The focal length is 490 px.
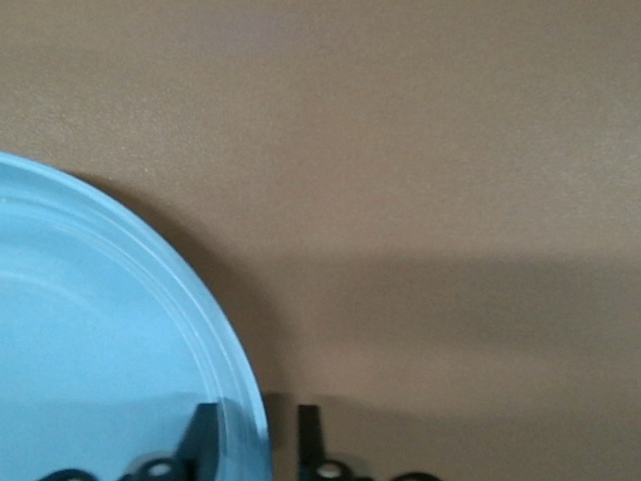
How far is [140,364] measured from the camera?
0.506 feet

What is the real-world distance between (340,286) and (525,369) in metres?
0.07

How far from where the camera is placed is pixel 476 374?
0.17 meters

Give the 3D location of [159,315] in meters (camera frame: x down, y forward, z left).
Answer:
(0.024, 0.153, 0.052)

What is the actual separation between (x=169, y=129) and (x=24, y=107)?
5.0cm

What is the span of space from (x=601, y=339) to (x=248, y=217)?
126 millimetres

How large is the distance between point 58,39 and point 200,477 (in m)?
0.14

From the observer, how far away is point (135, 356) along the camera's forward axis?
154 millimetres

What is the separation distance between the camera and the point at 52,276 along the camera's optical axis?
152 mm

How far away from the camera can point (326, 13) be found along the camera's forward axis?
0.524 ft

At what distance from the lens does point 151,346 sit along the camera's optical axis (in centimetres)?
15.4

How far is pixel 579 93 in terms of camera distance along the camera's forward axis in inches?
6.43

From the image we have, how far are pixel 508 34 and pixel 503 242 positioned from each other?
0.220ft

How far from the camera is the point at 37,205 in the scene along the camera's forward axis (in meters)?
0.15

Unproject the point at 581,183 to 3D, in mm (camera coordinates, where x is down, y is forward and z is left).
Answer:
(-19, 165, -85)

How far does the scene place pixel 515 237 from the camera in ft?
0.54

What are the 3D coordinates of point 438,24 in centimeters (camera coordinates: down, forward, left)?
(-7.0, 16.1, -3.8)

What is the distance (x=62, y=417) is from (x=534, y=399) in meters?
0.16
